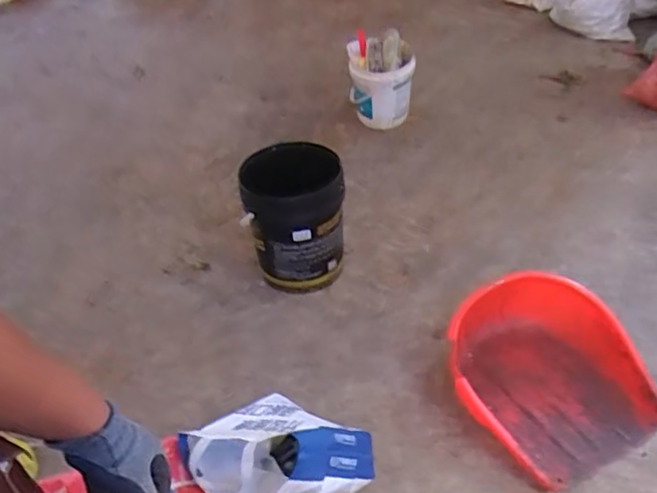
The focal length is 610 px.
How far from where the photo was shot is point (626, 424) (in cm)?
138.9

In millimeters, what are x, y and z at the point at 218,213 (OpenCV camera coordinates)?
(-375, -112, 2068)

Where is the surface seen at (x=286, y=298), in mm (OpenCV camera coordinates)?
(-120, 150, 1748)

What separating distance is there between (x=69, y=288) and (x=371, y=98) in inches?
49.17

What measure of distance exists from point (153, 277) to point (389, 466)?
93.6 centimetres

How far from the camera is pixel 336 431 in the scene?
1.212 metres

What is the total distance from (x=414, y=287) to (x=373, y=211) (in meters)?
0.362

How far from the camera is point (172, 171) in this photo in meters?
2.303

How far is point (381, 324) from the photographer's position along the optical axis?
1.660 metres

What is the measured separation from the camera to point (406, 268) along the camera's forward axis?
1.840 metres

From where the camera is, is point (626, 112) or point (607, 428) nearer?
point (607, 428)

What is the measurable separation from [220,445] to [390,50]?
148.2 centimetres

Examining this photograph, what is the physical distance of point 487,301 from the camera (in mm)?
1554

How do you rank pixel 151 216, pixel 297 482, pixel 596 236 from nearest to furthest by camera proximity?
pixel 297 482 → pixel 596 236 → pixel 151 216

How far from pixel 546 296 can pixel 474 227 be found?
1.654ft

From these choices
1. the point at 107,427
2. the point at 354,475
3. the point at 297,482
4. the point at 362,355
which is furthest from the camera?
the point at 362,355

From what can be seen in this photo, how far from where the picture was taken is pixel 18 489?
50.3cm

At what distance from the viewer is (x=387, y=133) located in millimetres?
2320

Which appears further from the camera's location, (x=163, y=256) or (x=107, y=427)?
(x=163, y=256)

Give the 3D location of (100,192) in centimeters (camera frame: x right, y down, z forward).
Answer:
(-90.1, -21.5, 240.2)

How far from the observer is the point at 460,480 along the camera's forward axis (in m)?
1.320

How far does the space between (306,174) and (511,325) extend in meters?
0.670

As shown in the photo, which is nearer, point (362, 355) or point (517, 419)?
point (517, 419)
